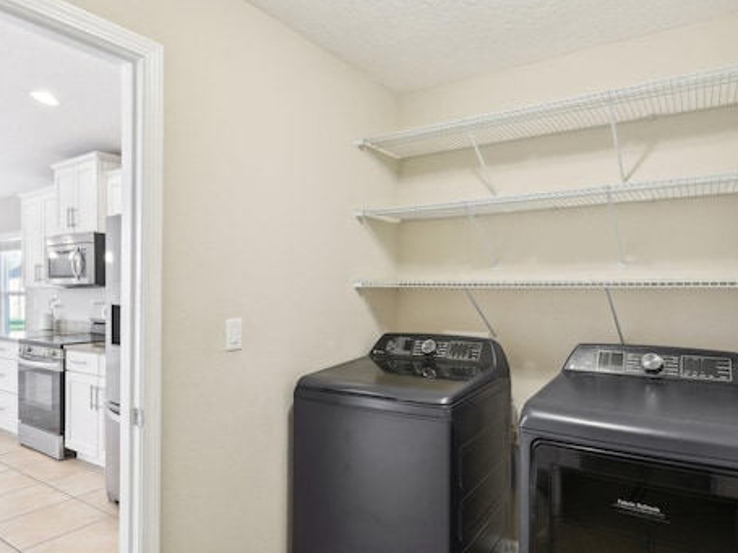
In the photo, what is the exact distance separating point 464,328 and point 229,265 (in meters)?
1.24

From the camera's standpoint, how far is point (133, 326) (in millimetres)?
1517

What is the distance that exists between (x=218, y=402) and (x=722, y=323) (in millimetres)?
1941

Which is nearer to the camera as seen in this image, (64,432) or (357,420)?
(357,420)

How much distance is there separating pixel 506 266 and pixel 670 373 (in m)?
0.87

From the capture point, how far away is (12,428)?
14.7ft

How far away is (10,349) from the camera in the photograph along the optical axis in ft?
14.9

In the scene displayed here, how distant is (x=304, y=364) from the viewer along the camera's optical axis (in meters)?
2.06

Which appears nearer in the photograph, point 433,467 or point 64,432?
point 433,467

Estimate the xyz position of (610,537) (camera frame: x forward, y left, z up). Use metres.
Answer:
(1.25, -0.66, -0.72)

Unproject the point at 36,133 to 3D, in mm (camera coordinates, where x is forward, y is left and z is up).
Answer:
(4047, 2666, 1144)

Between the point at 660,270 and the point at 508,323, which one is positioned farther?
the point at 508,323

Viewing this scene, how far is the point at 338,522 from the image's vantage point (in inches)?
70.2

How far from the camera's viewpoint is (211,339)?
1708 mm

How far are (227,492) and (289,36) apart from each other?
1814 mm

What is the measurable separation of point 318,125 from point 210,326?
1.03 m

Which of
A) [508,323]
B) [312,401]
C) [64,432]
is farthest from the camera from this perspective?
[64,432]

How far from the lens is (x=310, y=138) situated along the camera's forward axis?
213 cm

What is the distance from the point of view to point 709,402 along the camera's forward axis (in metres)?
1.37

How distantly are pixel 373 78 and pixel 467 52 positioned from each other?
528 mm

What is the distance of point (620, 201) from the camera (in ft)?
6.48

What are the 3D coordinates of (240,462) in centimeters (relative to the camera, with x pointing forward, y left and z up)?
(179, 47, -70)

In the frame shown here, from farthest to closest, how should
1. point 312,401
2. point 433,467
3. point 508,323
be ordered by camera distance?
1. point 508,323
2. point 312,401
3. point 433,467
